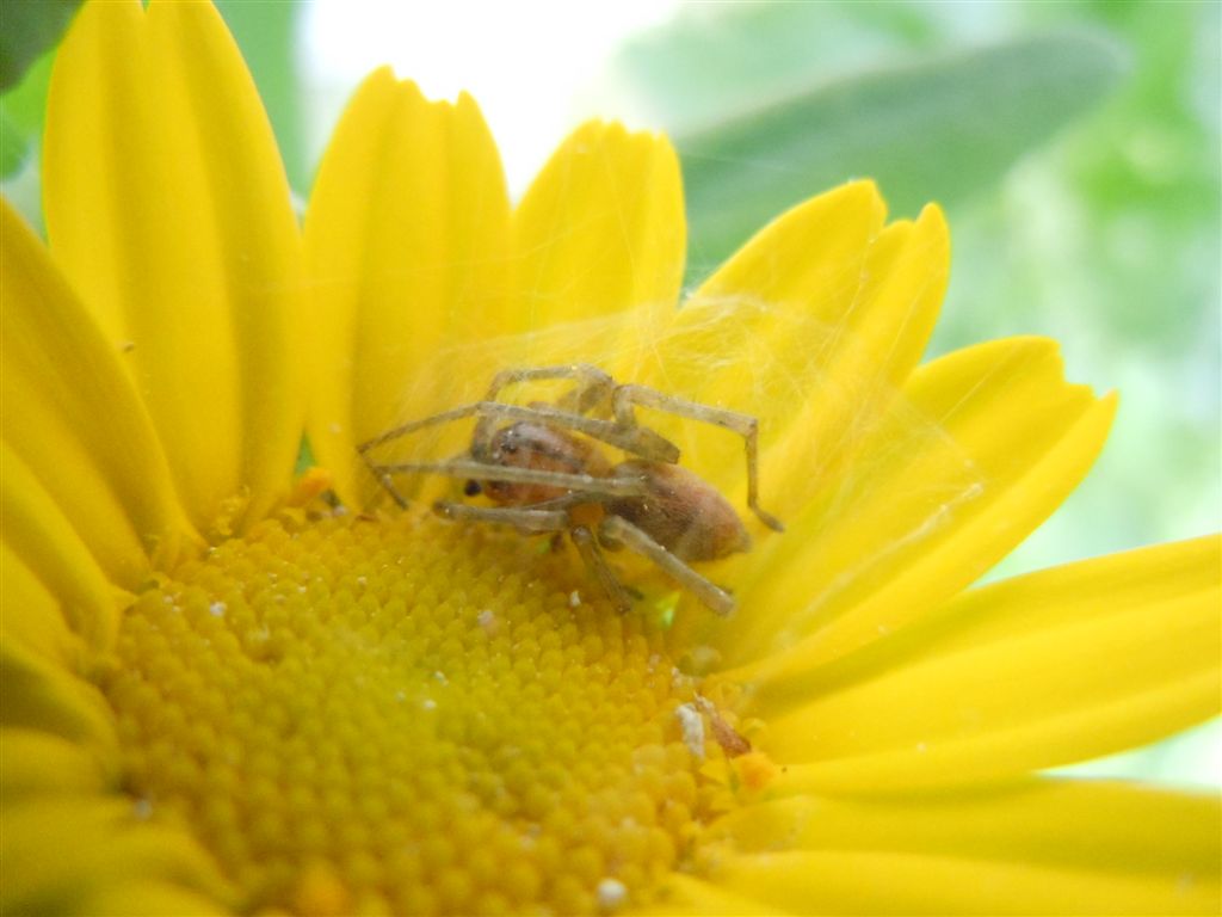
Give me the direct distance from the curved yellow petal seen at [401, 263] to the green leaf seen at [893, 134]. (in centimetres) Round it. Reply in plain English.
Around 2 centimetres.
